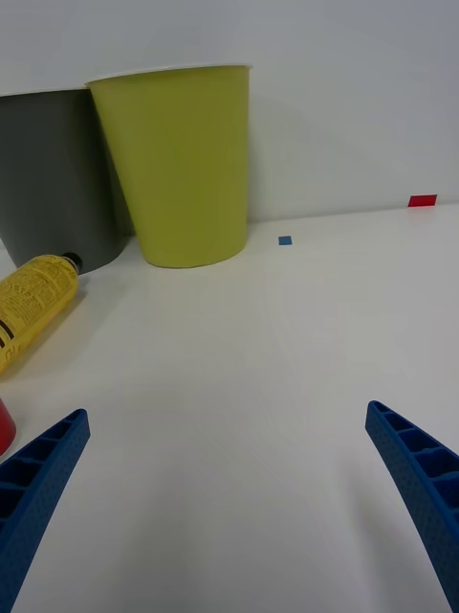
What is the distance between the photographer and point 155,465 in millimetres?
235

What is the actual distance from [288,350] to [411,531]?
16.3 cm

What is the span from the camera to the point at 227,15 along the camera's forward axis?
49.8 cm

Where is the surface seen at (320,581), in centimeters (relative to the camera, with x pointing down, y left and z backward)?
(12.5, -4.2, -16.9)

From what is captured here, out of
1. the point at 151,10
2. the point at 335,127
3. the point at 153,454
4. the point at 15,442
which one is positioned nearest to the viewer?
the point at 153,454

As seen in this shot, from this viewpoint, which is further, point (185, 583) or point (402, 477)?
point (185, 583)

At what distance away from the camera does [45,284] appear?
38.8 cm

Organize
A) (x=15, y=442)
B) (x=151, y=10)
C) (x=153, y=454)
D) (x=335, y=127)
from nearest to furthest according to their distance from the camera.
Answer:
(x=153, y=454)
(x=15, y=442)
(x=151, y=10)
(x=335, y=127)

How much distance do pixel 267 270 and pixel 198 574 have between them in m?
0.349

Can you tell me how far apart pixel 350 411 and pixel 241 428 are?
0.075m

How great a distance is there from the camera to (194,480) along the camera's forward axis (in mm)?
223

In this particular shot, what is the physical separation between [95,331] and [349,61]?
1.654ft

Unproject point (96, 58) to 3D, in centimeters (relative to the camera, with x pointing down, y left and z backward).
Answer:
(-35.4, 18.8, -52.9)

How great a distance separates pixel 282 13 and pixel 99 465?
57.9 centimetres

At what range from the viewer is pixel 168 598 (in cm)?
17.0

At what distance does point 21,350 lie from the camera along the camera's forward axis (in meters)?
0.345

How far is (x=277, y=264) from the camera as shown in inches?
19.12

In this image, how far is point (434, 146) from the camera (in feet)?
1.919

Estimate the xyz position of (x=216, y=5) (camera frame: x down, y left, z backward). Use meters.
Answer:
(-0.401, 0.015, -0.493)

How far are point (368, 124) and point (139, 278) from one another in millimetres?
418

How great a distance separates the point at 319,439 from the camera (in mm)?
239

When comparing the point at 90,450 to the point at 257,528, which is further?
the point at 90,450

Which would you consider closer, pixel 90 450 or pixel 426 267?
pixel 90 450
